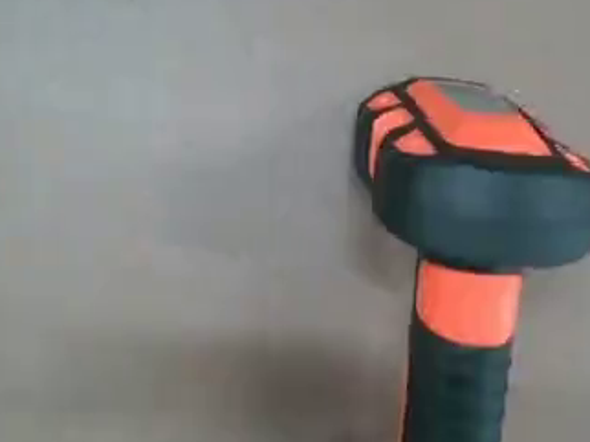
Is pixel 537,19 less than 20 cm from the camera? no
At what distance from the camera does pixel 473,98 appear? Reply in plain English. It's about 24.1 cm away.
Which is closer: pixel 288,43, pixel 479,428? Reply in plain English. That would be pixel 479,428.
